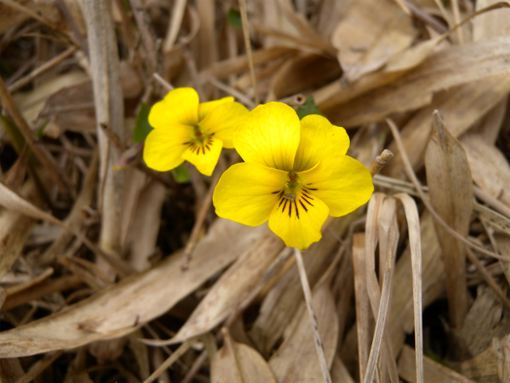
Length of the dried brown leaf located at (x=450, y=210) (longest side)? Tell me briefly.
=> around 0.031 metres
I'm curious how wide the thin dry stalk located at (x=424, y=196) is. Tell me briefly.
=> It measures about 0.001 metres.
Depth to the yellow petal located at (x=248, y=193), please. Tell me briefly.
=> The depth is 0.065 metres.
